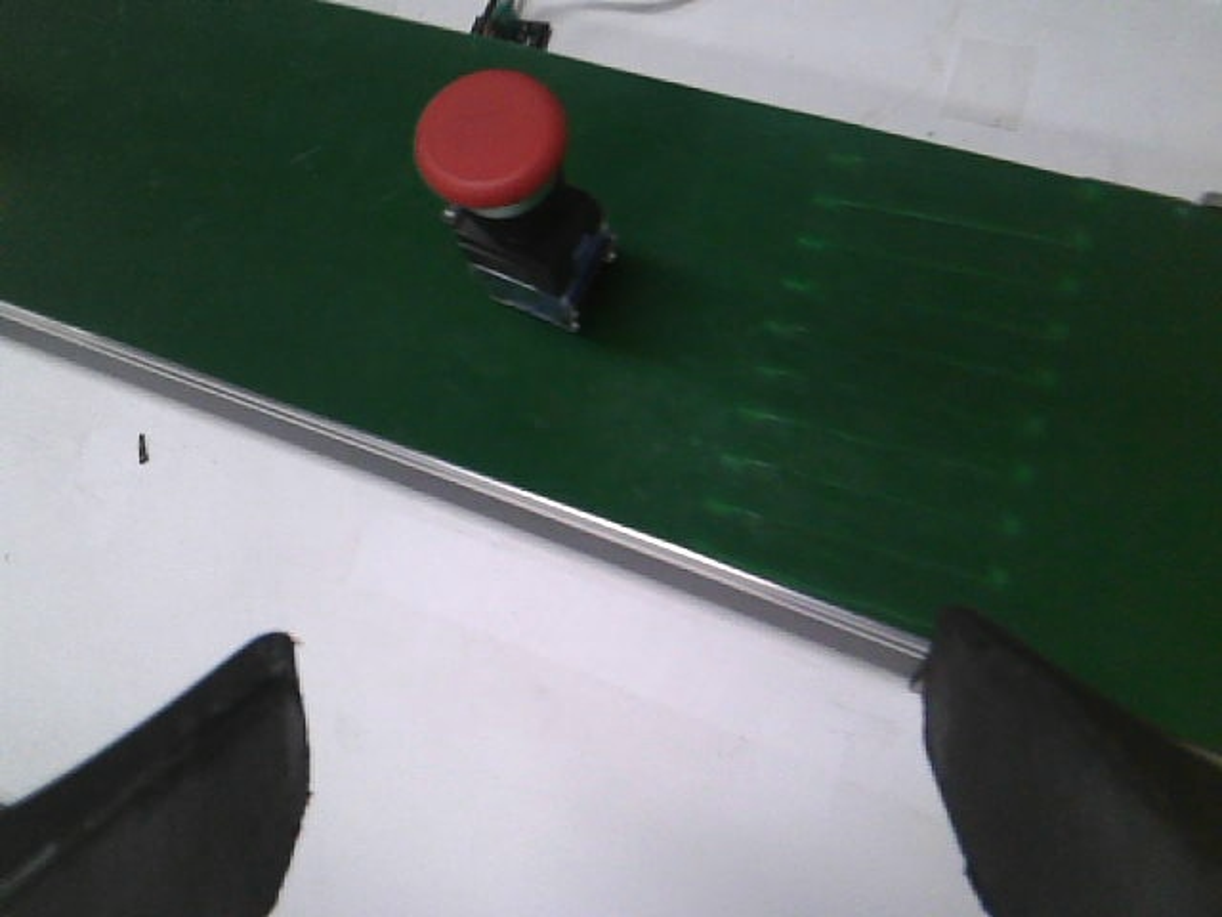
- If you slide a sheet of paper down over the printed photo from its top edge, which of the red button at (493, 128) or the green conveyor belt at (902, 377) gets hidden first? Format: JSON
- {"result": "the red button"}
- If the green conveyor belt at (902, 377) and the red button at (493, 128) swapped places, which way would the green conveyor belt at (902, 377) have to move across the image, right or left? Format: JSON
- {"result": "left"}
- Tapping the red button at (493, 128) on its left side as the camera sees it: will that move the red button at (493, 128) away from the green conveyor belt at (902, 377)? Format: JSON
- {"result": "no"}
